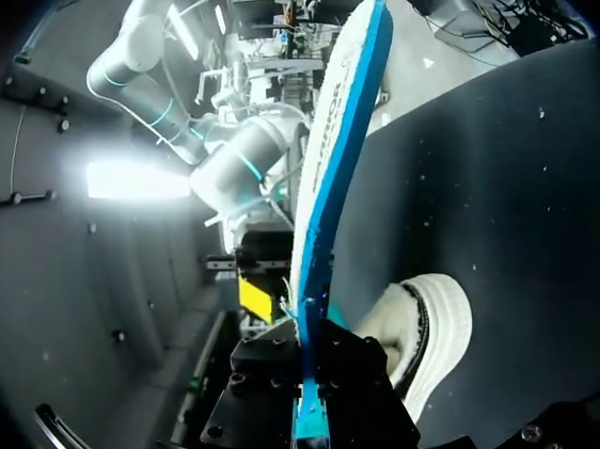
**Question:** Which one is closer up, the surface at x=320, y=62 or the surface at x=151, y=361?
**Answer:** The surface at x=320, y=62

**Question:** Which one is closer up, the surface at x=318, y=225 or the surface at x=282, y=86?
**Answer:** The surface at x=318, y=225

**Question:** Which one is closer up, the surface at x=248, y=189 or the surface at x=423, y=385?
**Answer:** The surface at x=423, y=385

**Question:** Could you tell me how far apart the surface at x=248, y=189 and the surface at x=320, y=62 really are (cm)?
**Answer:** Approximately 199 centimetres

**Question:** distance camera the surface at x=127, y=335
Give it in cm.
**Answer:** Approximately 211 centimetres

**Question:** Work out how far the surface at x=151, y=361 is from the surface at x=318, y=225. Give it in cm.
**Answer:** Approximately 394 centimetres

